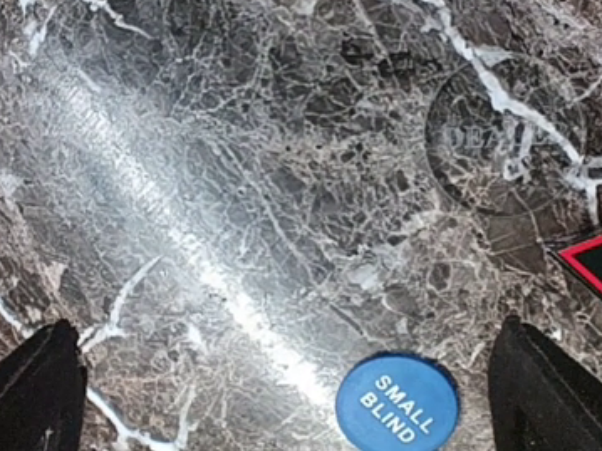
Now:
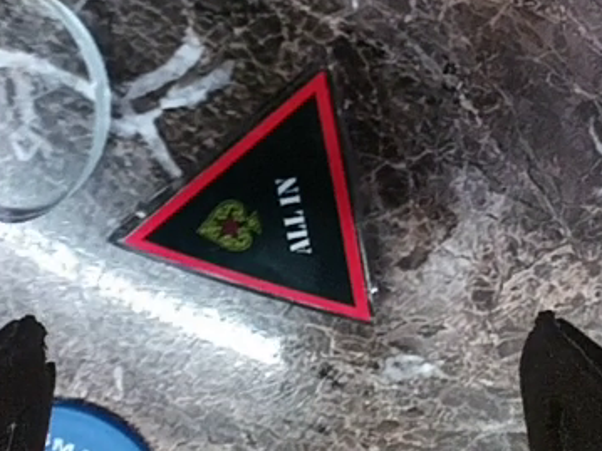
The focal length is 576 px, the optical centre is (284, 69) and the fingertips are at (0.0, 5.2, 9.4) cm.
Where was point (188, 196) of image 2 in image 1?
out of view
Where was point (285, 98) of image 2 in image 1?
out of view
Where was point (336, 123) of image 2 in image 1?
out of view
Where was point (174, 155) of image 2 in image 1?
[599, 211]
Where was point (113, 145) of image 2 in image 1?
[566, 191]
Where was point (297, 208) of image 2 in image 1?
out of view
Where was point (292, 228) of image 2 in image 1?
out of view
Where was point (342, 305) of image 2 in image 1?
out of view
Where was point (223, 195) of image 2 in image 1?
out of view
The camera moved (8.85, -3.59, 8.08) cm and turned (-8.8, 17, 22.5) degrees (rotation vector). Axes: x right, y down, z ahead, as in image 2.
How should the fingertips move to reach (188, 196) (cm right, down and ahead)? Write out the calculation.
Match in image 1: out of view, so can't triangulate
Depth ≈ 12.5 cm
Right of the camera = (x − centre x) × depth ÷ focal length = (188 − 284) × 12.5 ÷ 576 = -2.1 cm
Down from the camera = (y − centre y) × depth ÷ focal length = (196 − 69) × 12.5 ÷ 576 = 2.8 cm
Offset = (right, down, depth) − fingertips = (-2.1, 2.8, 12.5) − (0.0, 5.2, 9.4) = (-2.1, -2.4, 3.1) cm
Between the fingers? no
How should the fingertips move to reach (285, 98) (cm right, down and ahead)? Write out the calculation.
Match in image 1: out of view, so can't triangulate
Depth ≈ 12.2 cm
Right of the camera = (x − centre x) × depth ÷ focal length = (285 − 284) × 12.2 ÷ 576 = 0.0 cm
Down from the camera = (y − centre y) × depth ÷ focal length = (98 − 69) × 12.2 ÷ 576 = 0.6 cm
Offset = (right, down, depth) − fingertips = (0.0, 0.6, 12.2) − (0.0, 5.2, 9.4) = (0.0, -4.6, 2.8) cm
Between the fingers? no
